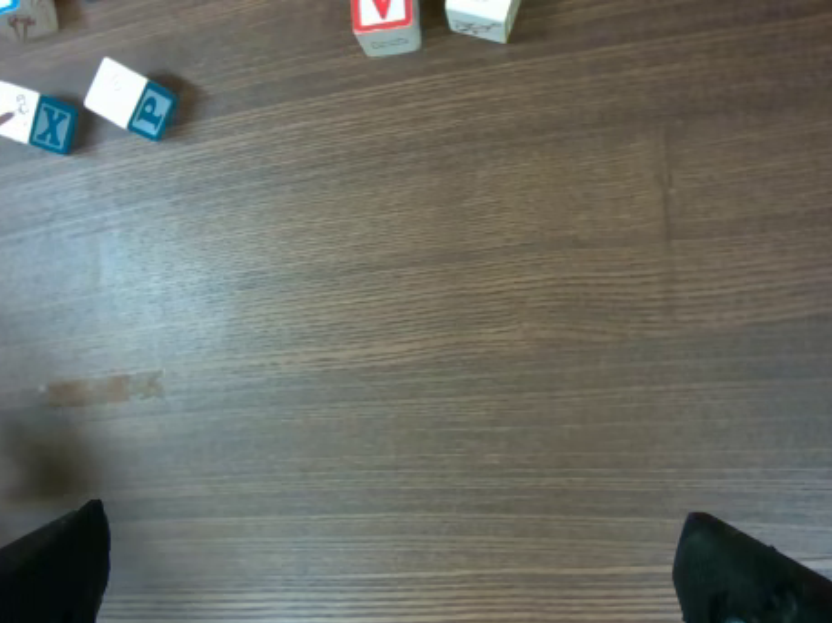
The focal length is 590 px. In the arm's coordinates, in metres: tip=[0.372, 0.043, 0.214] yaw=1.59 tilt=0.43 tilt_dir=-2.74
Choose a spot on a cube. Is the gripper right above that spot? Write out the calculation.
Cube: pixel (126, 98)
Spot straight below the gripper: (466, 377)
Error right in the image ≈ -0.183 m
Error up in the image ≈ 0.150 m
Image right, in the arm's axes = (cos(yaw), sin(yaw)) = (cos(1.59), sin(1.59)) = (-0.019, 1.000)
Image up, in the arm's axes = (-sin(yaw), cos(yaw)) = (-1.000, -0.019)
Move = error right · image right + error up · image up = -0.183 · (-0.019, 1.000) + 0.150 · (-1.000, -0.019) = (-0.147, -0.186) m
Goal = tip + move = (0.372, 0.043) + (-0.147, -0.186) = (0.225, -0.143) m
Length of the move = √((-0.147)² + (-0.186)²) = 0.237 m
Lined up (within 0.02 m)? 0.237 ≥ 0.02, so no
